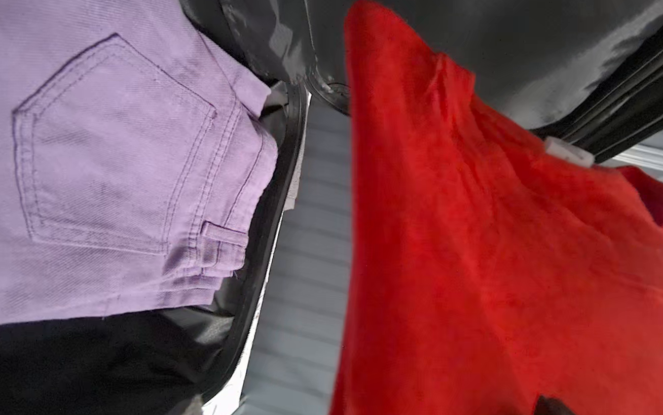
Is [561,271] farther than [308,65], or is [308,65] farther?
[308,65]

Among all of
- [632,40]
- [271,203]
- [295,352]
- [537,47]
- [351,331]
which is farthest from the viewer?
[295,352]

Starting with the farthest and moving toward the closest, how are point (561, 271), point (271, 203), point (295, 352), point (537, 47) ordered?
point (295, 352)
point (271, 203)
point (537, 47)
point (561, 271)

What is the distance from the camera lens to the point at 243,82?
0.370 m

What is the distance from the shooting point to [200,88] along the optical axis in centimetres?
30.0

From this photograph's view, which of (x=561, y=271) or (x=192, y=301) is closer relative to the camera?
(x=561, y=271)

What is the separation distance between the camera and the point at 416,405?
8.3 cm

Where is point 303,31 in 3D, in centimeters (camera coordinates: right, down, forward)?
(-2.4, -15.9, 34.4)

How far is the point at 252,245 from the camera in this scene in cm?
40.8

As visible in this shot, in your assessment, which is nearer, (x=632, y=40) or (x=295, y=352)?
(x=632, y=40)

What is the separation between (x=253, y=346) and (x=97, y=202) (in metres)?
0.660

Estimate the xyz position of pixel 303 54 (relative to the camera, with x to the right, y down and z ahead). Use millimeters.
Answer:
(-27, -148, 366)

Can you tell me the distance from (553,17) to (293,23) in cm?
21.2

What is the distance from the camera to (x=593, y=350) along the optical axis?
0.375ft

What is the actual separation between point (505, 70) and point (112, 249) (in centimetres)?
33.2

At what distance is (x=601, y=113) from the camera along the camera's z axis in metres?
0.278

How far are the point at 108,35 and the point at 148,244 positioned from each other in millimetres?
138

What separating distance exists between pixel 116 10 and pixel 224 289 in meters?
0.258

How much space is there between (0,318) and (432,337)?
213 millimetres

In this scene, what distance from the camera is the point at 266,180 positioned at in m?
0.387

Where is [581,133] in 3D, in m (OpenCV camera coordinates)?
(0.241, -0.066, 0.308)

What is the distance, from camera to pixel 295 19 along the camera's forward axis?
0.321 meters

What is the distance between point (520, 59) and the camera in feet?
0.888
